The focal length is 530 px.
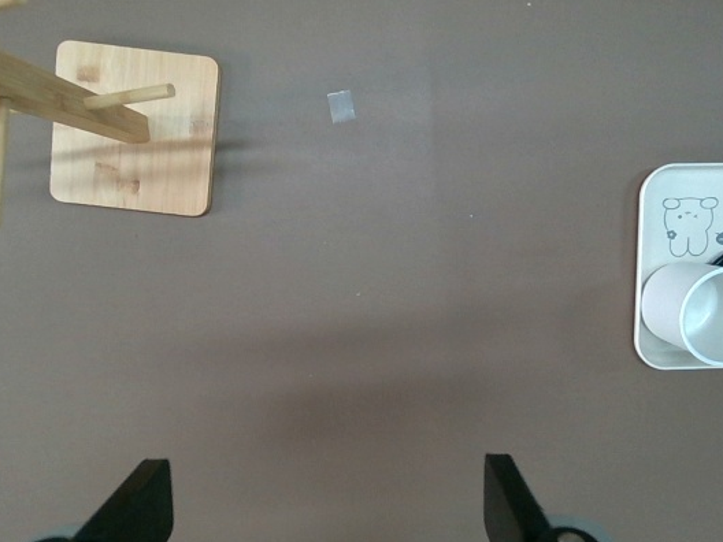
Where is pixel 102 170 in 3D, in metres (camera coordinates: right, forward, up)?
(-0.263, 0.536, 0.102)

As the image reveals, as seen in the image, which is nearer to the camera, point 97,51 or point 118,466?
point 97,51

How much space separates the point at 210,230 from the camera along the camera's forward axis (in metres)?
0.553

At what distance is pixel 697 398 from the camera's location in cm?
58.1

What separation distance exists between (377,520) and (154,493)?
508 mm

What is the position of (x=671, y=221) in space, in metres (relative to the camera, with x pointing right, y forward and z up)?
(0.329, 0.556, 0.053)

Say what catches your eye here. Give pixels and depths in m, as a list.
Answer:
- cup (716, 318): 0.569 m

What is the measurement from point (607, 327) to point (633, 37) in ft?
0.992

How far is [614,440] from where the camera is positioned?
1.916 feet

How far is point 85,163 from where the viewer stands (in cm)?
53.6

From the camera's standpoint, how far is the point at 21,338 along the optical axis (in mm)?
563

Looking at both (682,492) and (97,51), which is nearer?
(97,51)

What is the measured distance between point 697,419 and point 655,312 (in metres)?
0.143

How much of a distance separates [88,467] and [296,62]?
48.9 cm

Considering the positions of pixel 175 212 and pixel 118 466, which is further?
pixel 118 466

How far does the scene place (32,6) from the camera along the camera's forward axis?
525mm

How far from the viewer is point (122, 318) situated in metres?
0.562

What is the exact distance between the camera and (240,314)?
0.563m
